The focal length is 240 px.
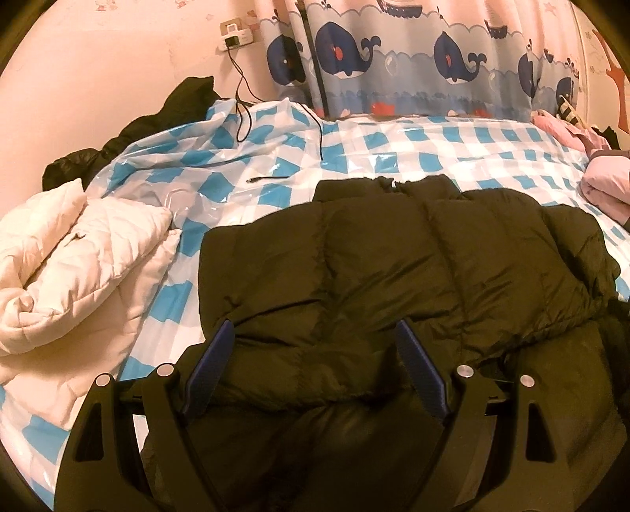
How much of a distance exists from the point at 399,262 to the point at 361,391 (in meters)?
0.085

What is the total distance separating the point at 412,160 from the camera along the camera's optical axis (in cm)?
47.2

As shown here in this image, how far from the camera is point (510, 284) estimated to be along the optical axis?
0.134 metres

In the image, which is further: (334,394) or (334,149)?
(334,149)

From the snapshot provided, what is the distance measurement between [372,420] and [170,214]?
347 mm

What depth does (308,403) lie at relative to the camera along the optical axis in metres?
0.117

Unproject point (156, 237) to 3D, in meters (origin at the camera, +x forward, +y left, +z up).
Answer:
(0.263, 0.200, 0.022)

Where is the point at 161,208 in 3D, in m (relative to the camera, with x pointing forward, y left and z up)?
(0.297, 0.221, 0.068)

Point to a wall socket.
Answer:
(236, 38)

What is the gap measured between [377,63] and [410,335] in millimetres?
897

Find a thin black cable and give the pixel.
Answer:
[240, 102]

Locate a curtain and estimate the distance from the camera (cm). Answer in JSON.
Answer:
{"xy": [414, 59], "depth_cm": 61.4}

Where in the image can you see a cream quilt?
(71, 268)

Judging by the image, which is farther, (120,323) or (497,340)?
(120,323)

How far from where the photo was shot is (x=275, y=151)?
1.602 feet

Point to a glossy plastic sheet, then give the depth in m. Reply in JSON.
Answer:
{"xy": [393, 145], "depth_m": 0.505}

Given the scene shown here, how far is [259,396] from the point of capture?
0.399ft

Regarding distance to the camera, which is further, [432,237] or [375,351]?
[432,237]

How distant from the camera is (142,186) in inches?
12.65

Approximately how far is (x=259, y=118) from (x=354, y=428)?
59.8 centimetres

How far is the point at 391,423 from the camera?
0.331 feet

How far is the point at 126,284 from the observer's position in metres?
0.208
